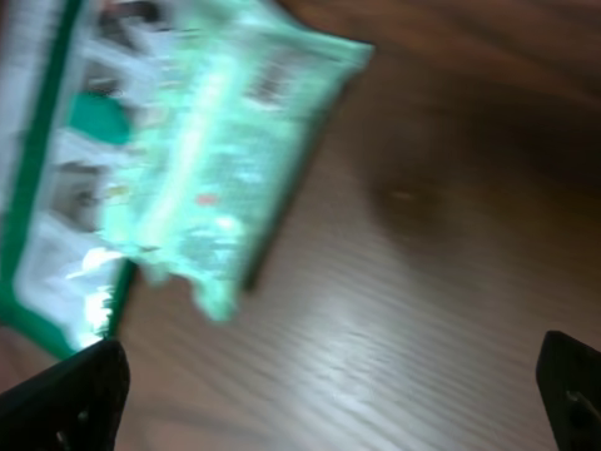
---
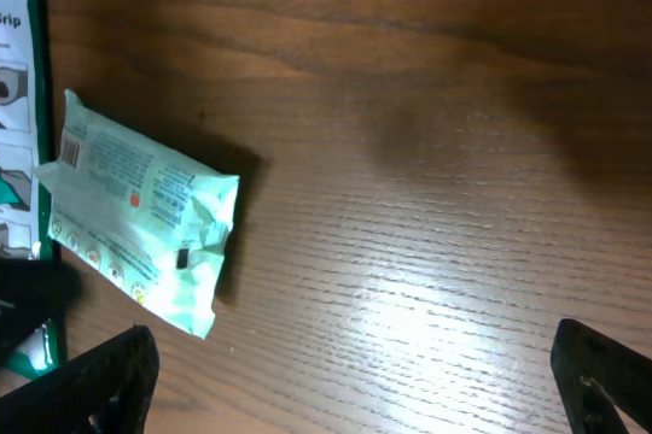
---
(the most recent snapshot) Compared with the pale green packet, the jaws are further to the right in the image.
